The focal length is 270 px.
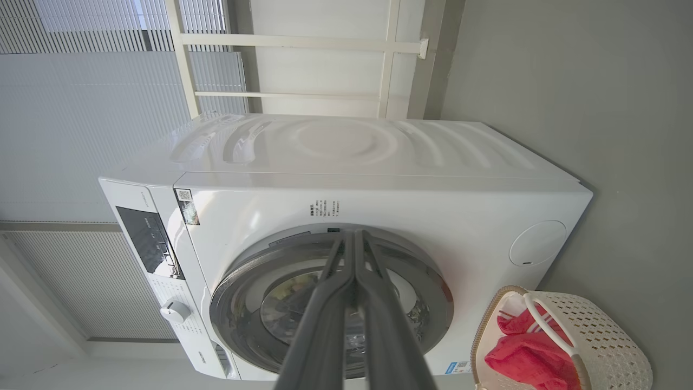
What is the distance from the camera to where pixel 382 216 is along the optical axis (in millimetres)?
410

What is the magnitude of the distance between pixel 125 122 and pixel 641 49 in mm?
1575

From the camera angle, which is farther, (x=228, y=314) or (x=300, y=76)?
(x=300, y=76)

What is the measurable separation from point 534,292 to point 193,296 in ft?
1.96

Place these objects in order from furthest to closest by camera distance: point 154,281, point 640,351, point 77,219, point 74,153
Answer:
1. point 77,219
2. point 74,153
3. point 154,281
4. point 640,351

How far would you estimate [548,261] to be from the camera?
0.47 meters

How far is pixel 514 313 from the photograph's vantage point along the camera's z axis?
0.44 m

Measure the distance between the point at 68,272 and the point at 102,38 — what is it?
1394mm

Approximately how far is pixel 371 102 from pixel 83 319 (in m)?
2.35

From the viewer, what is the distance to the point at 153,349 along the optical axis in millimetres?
1800

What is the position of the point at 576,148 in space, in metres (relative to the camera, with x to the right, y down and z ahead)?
(0.399, -0.079, 0.456)

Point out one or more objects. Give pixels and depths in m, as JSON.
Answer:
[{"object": "basket", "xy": [606, 336], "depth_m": 0.353}, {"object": "machine", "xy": [378, 162], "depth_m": 0.474}]

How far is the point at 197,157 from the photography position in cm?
46.4

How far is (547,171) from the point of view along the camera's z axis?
467 millimetres

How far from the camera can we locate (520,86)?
1.965ft

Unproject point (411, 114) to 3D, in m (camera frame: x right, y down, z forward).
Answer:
(0.258, -0.329, 1.097)

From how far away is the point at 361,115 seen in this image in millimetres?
1123

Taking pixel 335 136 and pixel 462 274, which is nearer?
pixel 462 274
